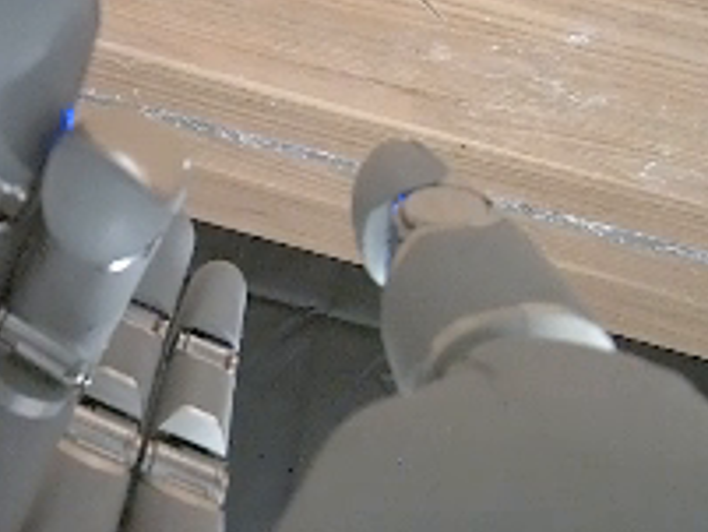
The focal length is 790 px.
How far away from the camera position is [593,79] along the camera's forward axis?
0.372 m

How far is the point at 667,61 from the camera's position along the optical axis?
0.354 meters

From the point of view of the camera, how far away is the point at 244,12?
36.2 centimetres

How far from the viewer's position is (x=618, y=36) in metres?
0.341

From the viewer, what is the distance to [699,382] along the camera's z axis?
84.7 cm

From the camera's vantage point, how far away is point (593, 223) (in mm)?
542

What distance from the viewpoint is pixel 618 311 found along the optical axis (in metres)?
0.750

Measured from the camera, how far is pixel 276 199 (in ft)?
2.061

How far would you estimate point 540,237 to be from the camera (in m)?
0.590
